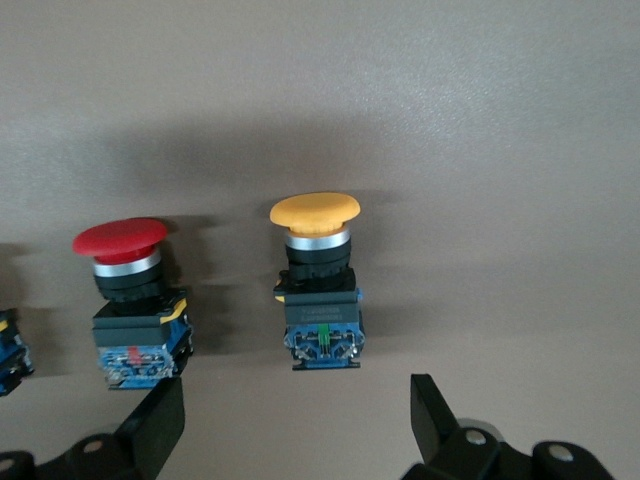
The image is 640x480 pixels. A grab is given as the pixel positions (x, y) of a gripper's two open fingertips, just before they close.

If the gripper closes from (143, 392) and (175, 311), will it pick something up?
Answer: No

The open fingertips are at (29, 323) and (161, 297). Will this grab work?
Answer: No

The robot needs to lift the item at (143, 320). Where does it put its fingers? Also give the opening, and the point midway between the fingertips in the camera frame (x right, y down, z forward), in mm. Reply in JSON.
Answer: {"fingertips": [[95, 298], [207, 294]], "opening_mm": 60, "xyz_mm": [-88, 28, 198]}

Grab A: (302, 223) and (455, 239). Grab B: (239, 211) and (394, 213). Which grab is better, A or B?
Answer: B

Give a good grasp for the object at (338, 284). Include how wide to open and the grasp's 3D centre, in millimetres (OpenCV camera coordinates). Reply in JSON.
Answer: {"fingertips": [[258, 277], [377, 273]], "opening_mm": 59, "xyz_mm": [-2, 17, 192]}

